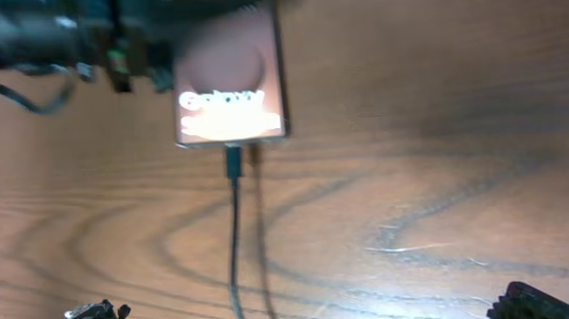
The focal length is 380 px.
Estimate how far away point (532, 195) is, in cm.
20.7
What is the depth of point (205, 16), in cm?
21.9
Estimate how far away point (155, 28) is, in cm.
20.4
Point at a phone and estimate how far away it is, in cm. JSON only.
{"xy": [230, 98], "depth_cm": 26.1}
